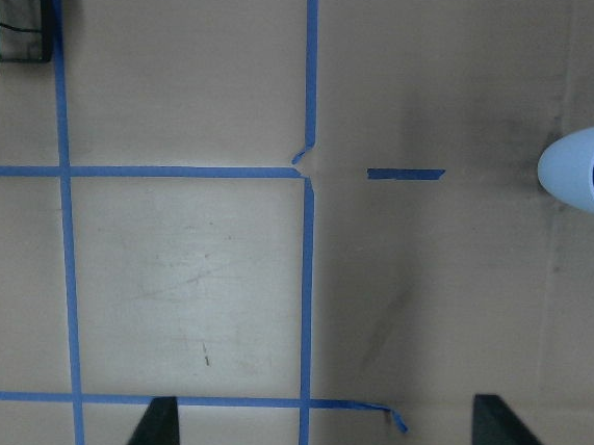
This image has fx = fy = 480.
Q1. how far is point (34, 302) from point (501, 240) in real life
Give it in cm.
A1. Just about 47.4cm.

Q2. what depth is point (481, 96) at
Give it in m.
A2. I'd say 0.452m.

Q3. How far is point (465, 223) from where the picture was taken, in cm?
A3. Roughly 47.0cm from the viewpoint.

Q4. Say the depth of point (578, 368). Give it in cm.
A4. Around 48.9cm.

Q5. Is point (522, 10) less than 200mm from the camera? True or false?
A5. False.

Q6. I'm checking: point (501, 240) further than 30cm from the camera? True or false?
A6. True.

